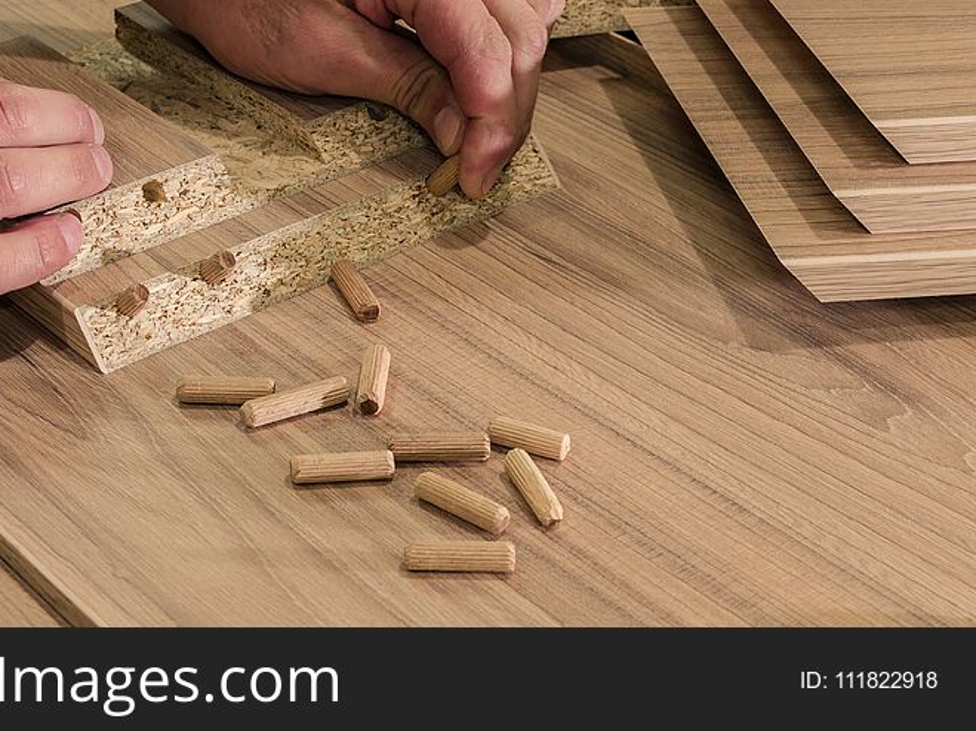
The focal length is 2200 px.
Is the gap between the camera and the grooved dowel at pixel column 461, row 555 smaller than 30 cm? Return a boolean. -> false
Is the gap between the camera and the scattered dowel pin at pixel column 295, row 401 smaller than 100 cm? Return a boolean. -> true
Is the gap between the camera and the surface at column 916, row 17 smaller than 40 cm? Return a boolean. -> false
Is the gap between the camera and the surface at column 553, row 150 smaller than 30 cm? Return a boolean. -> false
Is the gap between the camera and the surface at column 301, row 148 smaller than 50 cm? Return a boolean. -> false
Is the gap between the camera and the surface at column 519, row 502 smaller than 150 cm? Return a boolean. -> true
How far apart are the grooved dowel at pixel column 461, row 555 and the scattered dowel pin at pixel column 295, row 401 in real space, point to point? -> around 7.4 cm
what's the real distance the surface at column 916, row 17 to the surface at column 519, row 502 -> around 21.4 cm
